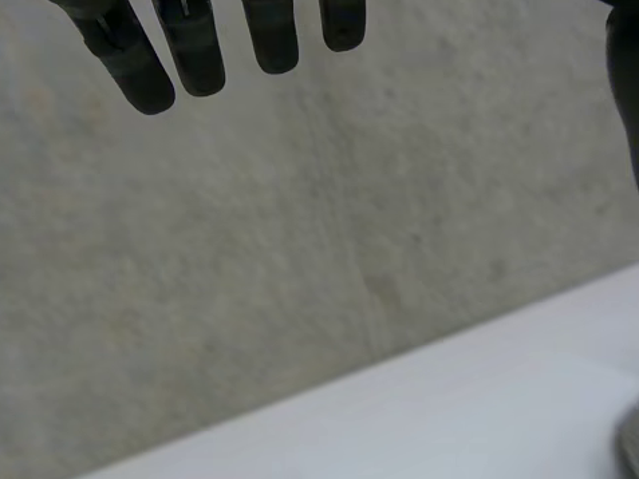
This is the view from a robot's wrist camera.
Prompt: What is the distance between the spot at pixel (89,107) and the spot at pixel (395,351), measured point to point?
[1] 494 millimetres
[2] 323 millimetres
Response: [1]

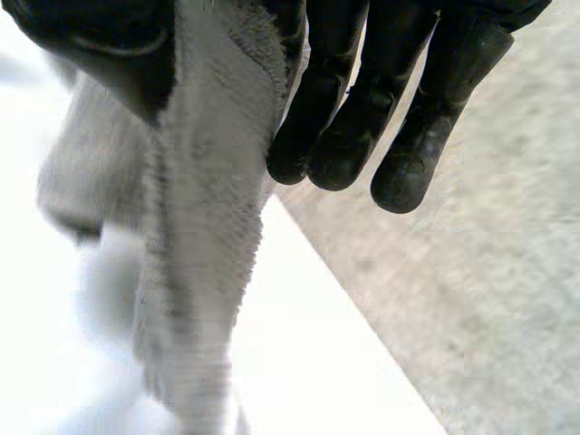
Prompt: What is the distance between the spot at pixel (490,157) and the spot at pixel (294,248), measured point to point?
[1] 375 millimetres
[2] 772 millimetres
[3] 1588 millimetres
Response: [1]

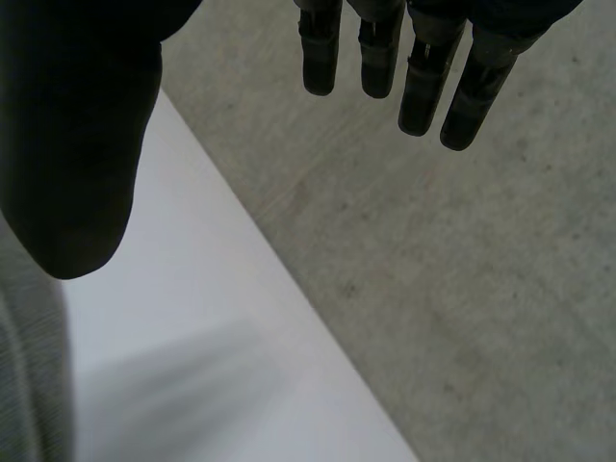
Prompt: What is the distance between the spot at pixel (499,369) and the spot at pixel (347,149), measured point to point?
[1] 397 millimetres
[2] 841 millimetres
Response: [1]

